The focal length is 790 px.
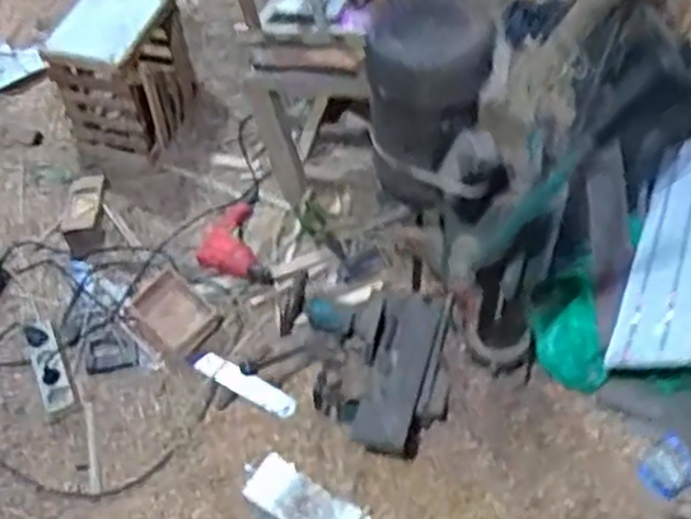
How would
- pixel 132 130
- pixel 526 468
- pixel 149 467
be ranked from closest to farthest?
pixel 526 468 < pixel 149 467 < pixel 132 130

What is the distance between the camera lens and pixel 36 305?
5.294ft

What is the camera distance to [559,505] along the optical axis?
1.207m

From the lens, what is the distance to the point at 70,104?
177.8cm

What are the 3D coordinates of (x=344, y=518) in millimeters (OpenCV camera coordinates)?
(-2, 415, 1248)

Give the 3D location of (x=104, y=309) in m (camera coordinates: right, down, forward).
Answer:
(-0.486, 0.102, 1.594)

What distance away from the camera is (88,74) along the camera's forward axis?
166.4 cm

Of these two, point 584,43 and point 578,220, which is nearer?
point 578,220

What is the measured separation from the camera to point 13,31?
7.020 ft

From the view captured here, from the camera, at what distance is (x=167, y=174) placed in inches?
71.27

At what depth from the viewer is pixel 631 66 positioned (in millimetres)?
1801

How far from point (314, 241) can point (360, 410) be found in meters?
0.547

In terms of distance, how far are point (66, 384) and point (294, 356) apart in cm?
44.4

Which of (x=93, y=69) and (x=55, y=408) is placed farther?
(x=93, y=69)

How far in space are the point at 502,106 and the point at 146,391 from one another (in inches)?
43.46

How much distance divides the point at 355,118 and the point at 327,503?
36.78 inches

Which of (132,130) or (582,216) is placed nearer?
(582,216)

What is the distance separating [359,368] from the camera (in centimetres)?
130.1

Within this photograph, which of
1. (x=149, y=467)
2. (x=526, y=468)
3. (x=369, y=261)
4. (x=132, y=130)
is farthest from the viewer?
(x=132, y=130)

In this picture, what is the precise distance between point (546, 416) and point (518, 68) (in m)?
1.053

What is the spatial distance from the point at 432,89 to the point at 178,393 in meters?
0.885

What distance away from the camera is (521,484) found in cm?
121.5

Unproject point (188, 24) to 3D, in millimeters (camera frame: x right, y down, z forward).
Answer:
(-371, -553, 1915)
